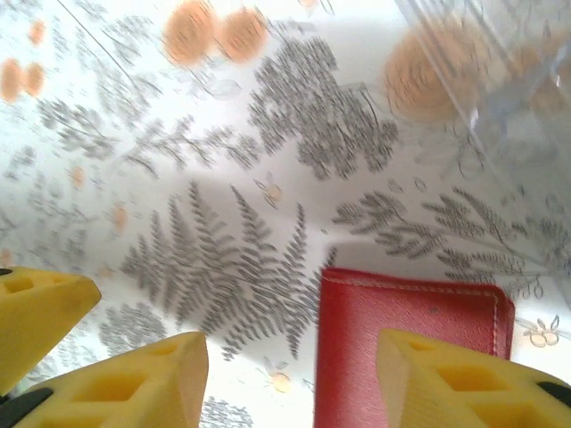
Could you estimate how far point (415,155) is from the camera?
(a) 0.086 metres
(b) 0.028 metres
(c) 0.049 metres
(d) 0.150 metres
d
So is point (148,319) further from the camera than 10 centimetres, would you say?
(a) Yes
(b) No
a
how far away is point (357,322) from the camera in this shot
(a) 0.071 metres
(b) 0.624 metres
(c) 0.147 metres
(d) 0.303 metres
c
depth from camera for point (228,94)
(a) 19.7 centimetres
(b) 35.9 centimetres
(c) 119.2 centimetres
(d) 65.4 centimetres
a
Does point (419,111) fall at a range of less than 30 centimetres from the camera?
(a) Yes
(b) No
a
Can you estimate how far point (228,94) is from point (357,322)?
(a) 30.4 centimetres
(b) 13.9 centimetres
b
